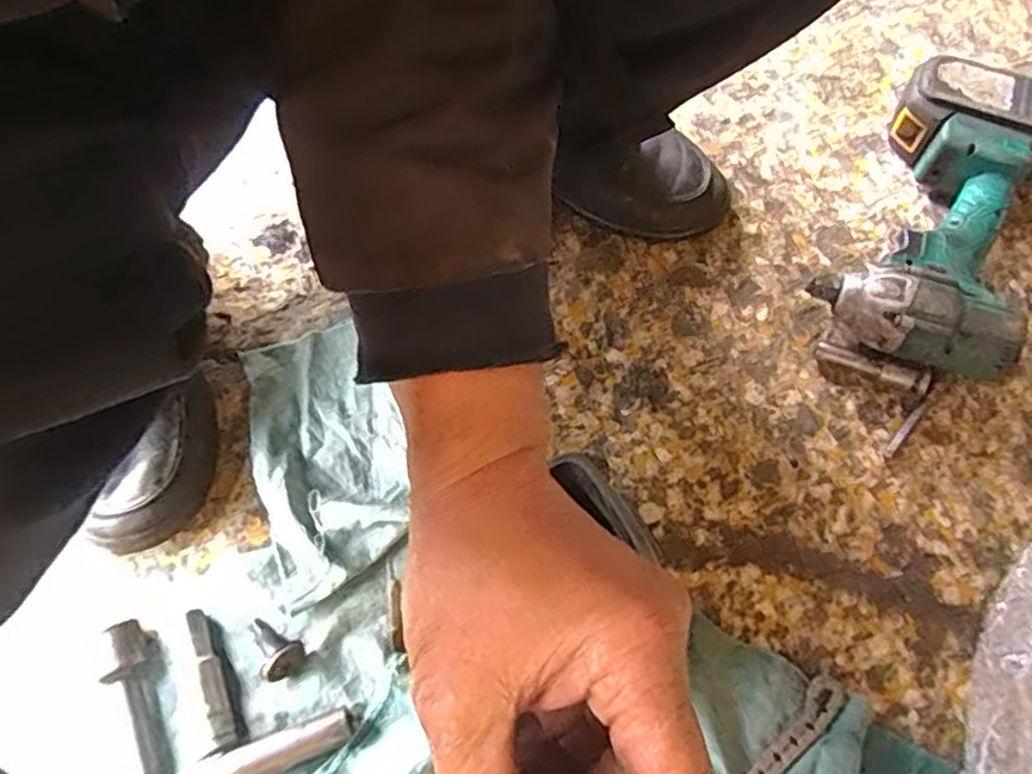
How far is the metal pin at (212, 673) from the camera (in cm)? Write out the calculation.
Endpoints: (199, 609), (224, 752)
Real span ≈ 8.2 cm
Apparent span = √((224 - 199)² + (752 - 609)²) = 145 px
Focal length ≈ 730 px
Distance = focal length × real span / apparent span = 730 × 8.2 / 145 = 41.3 cm
